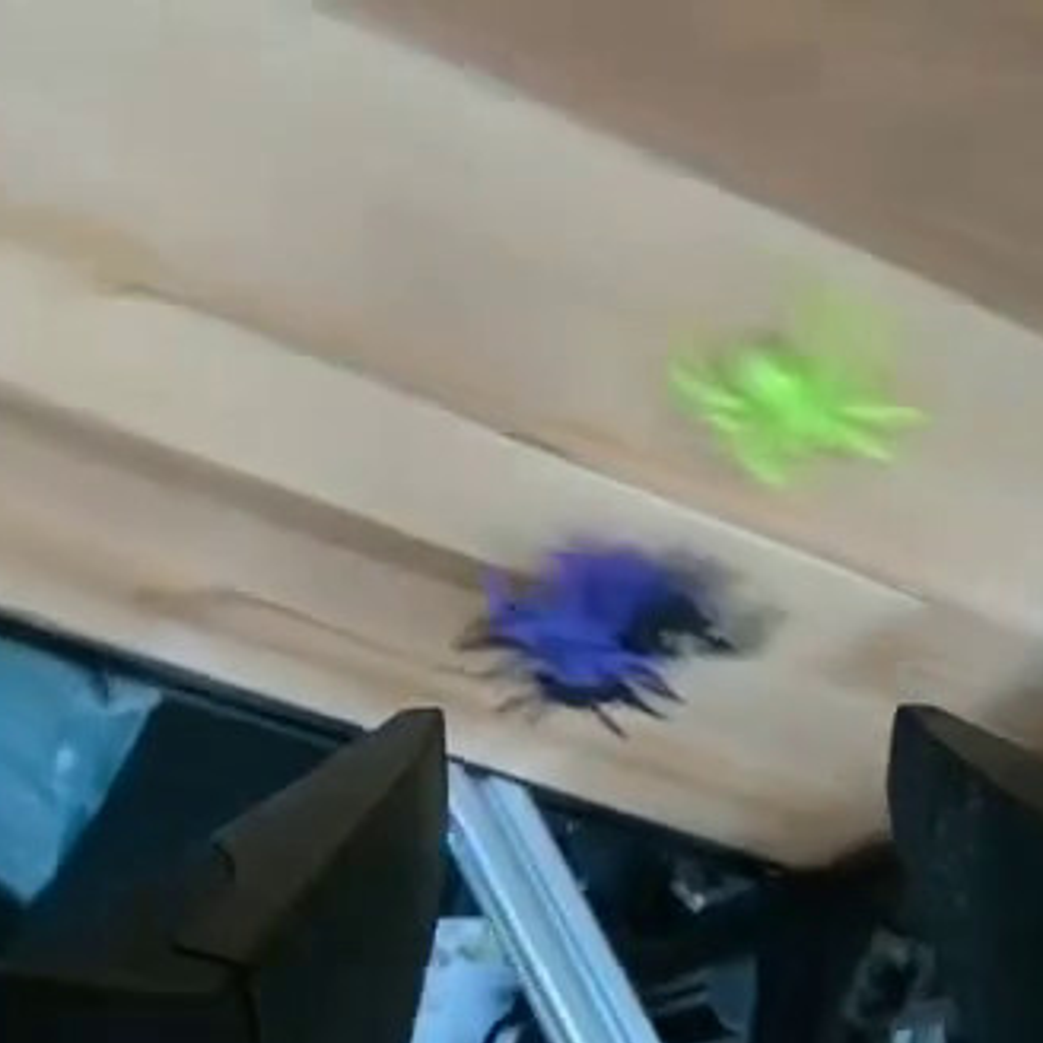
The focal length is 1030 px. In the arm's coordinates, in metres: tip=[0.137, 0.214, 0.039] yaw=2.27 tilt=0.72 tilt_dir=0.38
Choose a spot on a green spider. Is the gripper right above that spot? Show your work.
Green spider: pixel (787, 405)
Where the gripper would land: (766, 417)
Gap right in the image ~ 0.002 m
Gap up in the image ~ 0.002 m
Image right, in the arm's axes = (cos(yaw), sin(yaw)) = (cos(2.27), sin(2.27)) = (-0.644, 0.765)
Image up, in the arm's axes = (-sin(yaw), cos(yaw)) = (-0.765, -0.644)
Move = gap right * image right + gap up * image up = 0.002 * (-0.644, 0.765) + 0.002 * (-0.765, -0.644) = (-0.003, 0.000) m
Goal = tip + move = (0.137, 0.214) + (-0.003, 0.000) = (0.134, 0.214) m
Distance to move = sqrt((-0.003)**2 + 0.000**2) = 0.003 m
Lined up (within 0.02 m)? 0.003 < 0.02, so yes
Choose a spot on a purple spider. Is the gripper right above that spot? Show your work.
Purple spider: pixel (593, 621)
Where the gripper would land: (766, 417)
Gap right in the image ~ -0.021 m
Gap up in the image ~ -0.054 m
Image right, in the arm's axes = (cos(yaw), sin(yaw)) = (cos(2.27), sin(2.27)) = (-0.644, 0.765)
Image up, in the arm's axes = (-sin(yaw), cos(yaw)) = (-0.765, -0.644)
Move = gap right * image right + gap up * image up = -0.021 * (-0.644, 0.765) + (-0.054) * (-0.765, -0.644) = (0.055, 0.019) m
Goal = tip + move = (0.137, 0.214) + (0.055, 0.019) = (0.192, 0.233) m
Distance to move = sqrt(0.055**2 + 0.019**2) = 0.058 m
Lined up (within 0.02 m)? 0.058 >= 0.02, so no
